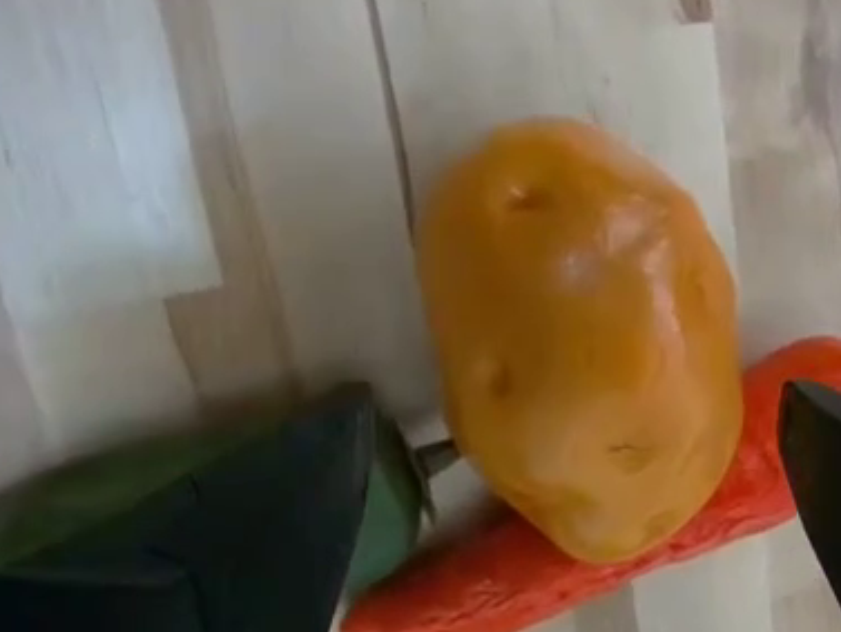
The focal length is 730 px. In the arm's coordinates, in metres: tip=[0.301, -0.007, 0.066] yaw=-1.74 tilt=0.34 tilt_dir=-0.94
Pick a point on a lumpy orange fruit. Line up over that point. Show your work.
Lumpy orange fruit: at (583, 336)
Where the gripper would land: (556, 385)
Offset right in the image ≈ 0.005 m
Offset up in the image ≈ 0.009 m
Image right, in the arm's axes = (cos(yaw), sin(yaw)) = (cos(-1.74), sin(-1.74)) = (-0.168, -0.986)
Image up, in the arm's axes = (-sin(yaw), cos(yaw)) = (0.986, -0.168)
Move = offset right × image right + offset up × image up = 0.005 × (-0.168, -0.986) + 0.009 × (0.986, -0.168) = (0.008, -0.006) m
New position = tip + move = (0.301, -0.007) + (0.008, -0.006) = (0.309, -0.013) m
Distance to move = √(0.008² + (-0.006)²) = 0.010 m
Lined up already (within 0.02 m)? 0.010 < 0.02, so yes
